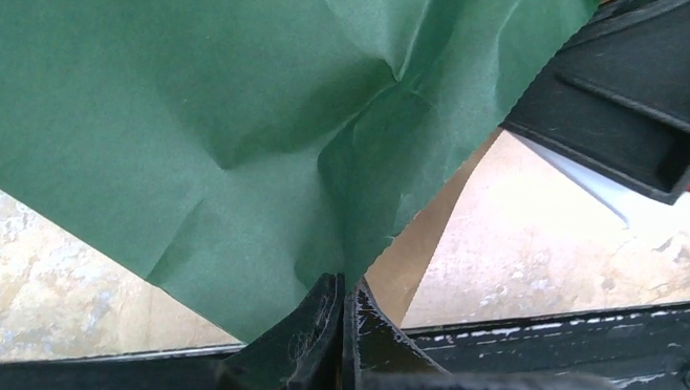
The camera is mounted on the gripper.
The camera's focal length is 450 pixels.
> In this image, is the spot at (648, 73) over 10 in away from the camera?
Nope
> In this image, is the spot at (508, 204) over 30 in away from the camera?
Nope
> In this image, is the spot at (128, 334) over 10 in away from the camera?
Yep
